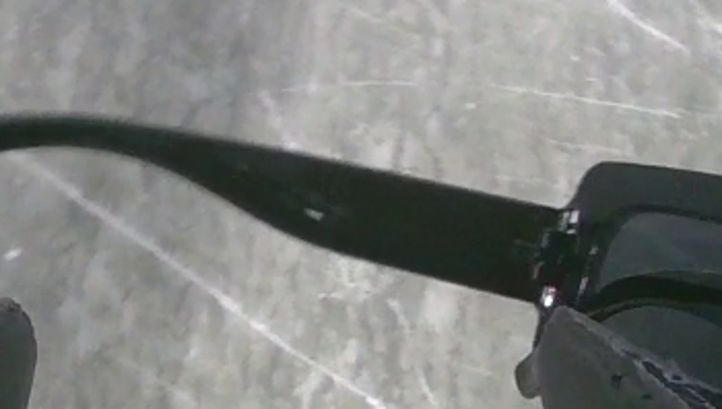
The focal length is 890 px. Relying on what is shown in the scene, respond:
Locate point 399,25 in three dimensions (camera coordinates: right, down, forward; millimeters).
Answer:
(17, -81, 407)

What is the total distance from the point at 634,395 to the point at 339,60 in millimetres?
308

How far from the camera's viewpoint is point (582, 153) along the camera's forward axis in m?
0.40

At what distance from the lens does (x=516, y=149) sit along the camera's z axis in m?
0.40

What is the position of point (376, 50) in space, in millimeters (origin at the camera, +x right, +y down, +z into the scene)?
(6, -69, 402)

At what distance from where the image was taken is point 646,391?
0.10 m

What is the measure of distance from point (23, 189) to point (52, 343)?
6.6 cm

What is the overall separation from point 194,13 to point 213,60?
0.081ft

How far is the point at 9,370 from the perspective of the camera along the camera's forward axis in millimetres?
135

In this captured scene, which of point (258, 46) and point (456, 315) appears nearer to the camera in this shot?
point (456, 315)

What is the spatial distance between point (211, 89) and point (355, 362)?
13.2 centimetres

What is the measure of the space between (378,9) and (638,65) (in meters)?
0.12

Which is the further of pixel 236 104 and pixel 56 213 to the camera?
pixel 236 104

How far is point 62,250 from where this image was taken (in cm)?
35.5

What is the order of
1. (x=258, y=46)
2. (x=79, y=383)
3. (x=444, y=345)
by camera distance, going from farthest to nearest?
(x=258, y=46)
(x=444, y=345)
(x=79, y=383)

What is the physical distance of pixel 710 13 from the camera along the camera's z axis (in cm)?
43.1

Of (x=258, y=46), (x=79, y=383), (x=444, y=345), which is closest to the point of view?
(x=79, y=383)

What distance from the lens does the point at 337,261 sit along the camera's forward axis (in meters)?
0.37

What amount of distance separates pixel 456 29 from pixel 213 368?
187 millimetres

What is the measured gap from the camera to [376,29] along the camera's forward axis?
15.95 inches

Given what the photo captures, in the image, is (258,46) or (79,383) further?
(258,46)

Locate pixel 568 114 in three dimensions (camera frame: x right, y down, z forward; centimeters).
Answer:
(9.2, -4.0, 40.4)

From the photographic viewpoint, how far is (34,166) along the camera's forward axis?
364 millimetres
